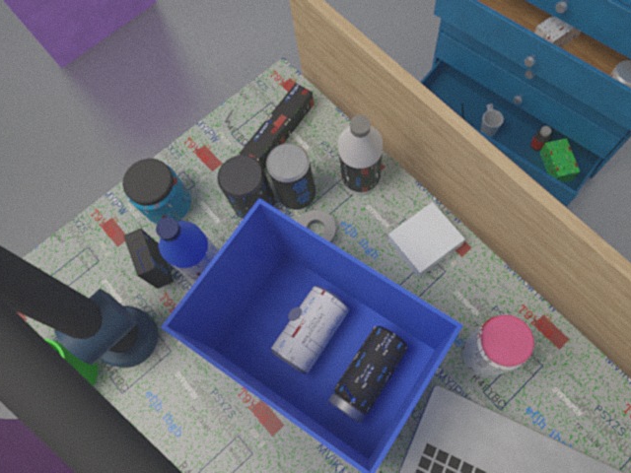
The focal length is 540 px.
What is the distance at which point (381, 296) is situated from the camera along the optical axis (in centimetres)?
73.6

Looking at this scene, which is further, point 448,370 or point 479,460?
point 448,370

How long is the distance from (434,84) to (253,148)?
1.191 meters

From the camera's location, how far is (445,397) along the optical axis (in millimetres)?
799

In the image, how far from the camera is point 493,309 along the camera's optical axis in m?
0.847

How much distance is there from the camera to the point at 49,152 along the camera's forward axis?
1977 mm

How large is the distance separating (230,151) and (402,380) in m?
0.498

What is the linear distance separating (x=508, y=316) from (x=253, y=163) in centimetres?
43.8

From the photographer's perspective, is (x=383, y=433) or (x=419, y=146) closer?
(x=383, y=433)

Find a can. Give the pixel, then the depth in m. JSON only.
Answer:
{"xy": [245, 183], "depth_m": 0.835}

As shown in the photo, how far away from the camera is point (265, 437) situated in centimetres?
81.6

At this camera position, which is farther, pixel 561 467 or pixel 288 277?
pixel 288 277

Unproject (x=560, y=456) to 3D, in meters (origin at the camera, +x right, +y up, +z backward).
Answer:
(0.351, -0.316, -0.758)

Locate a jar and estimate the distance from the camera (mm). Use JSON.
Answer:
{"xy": [369, 372], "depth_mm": 770}

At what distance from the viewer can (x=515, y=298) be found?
850 mm

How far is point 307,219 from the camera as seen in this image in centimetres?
90.5

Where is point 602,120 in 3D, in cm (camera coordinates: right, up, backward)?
(82.3, 33.2, -150.8)

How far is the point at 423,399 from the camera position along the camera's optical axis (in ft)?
2.665

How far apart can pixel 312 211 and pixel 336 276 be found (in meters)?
0.150
